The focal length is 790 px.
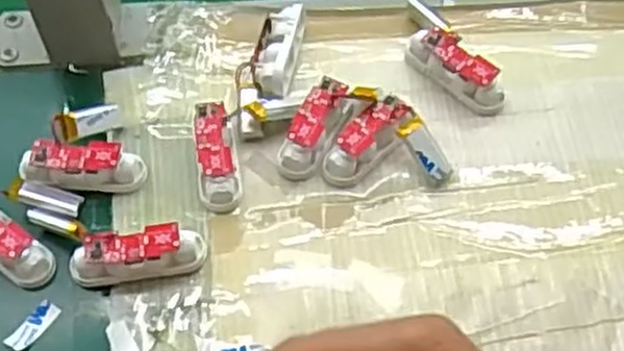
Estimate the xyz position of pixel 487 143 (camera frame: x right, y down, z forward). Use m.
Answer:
(0.093, -0.017, 0.424)

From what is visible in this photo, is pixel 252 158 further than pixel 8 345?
Yes

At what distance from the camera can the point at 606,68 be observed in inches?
17.66

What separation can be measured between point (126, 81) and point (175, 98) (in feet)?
0.099

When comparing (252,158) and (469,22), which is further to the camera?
(469,22)

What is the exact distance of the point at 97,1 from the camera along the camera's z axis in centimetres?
41.2

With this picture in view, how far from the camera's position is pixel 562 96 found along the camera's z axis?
440mm

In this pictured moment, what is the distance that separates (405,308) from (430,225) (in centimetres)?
4.9

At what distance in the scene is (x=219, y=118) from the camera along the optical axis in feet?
1.324

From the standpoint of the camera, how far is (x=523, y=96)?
44.0 cm

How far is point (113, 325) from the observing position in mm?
363

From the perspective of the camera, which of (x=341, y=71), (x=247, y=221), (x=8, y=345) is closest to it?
(x=8, y=345)

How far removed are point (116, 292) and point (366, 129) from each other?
0.147 metres

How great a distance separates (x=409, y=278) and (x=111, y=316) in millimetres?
142

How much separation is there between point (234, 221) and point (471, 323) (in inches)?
4.92

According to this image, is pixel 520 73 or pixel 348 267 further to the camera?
pixel 520 73

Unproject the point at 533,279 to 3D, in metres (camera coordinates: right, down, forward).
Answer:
(0.106, 0.050, 0.379)

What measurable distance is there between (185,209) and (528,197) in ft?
0.573

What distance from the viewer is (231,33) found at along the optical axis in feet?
1.492

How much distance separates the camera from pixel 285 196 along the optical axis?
0.403 metres

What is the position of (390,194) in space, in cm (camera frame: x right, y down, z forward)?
(4.0, 1.0, 40.5)

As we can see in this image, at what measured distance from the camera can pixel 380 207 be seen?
0.402 metres

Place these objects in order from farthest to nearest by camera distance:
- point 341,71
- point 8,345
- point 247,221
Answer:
1. point 341,71
2. point 247,221
3. point 8,345
